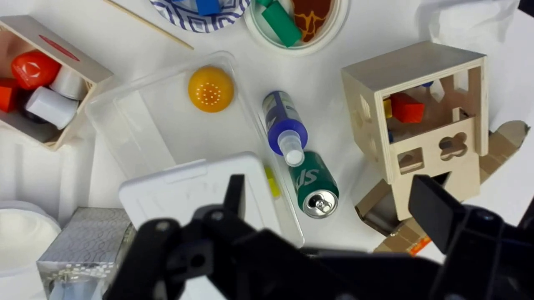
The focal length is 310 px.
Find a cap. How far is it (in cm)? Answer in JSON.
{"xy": [290, 146], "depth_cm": 34.7}
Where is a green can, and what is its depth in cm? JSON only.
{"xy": [316, 183], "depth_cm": 45.6}
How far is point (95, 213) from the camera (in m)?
0.553
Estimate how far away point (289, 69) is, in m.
0.484
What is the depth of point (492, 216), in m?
0.114
